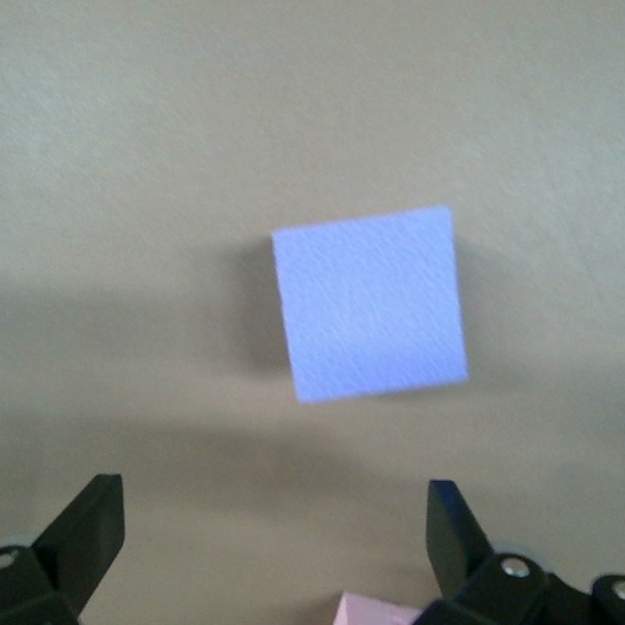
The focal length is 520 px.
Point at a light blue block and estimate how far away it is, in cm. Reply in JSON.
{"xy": [367, 285], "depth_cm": 17.0}
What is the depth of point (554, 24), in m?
0.219
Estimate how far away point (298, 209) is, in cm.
22.9
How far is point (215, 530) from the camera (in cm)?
24.5
